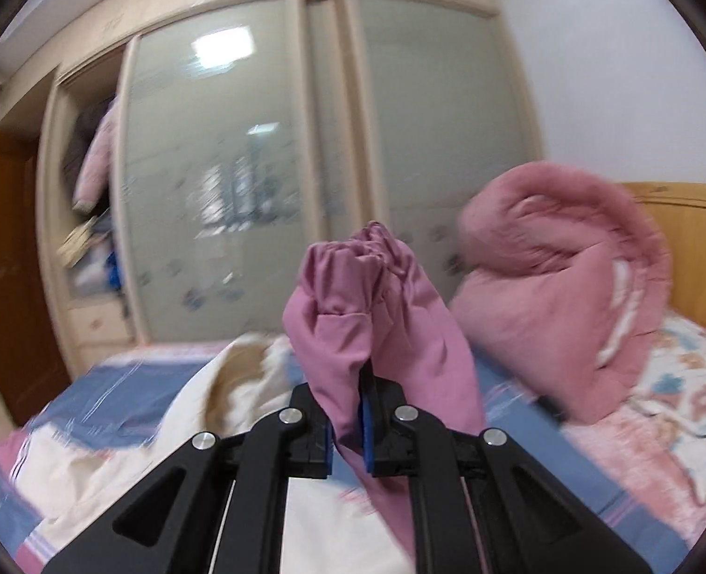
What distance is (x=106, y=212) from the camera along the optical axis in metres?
0.909

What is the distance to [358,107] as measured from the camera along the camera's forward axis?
0.893 meters

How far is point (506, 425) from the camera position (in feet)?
1.254

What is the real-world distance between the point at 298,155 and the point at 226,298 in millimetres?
570

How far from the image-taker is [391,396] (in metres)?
0.094

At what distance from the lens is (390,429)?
8.0 centimetres

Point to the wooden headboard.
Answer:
(678, 201)

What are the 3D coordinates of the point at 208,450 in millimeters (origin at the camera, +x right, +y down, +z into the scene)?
(-40, 45, 63)

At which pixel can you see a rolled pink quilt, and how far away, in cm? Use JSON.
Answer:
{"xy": [562, 299], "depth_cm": 43.8}

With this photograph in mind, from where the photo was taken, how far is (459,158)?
0.971 m

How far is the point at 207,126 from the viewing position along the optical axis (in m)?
0.828

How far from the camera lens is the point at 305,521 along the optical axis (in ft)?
0.854

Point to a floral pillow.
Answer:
(678,374)

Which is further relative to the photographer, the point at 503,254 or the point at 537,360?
the point at 503,254

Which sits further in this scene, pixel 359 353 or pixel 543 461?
pixel 543 461

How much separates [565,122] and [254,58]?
1.256m

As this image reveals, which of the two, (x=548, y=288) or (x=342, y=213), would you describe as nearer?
(x=548, y=288)

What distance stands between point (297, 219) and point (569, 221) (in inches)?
31.98

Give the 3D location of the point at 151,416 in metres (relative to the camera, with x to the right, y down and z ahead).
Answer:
(-0.433, 0.281, 0.460)

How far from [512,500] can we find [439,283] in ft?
3.475
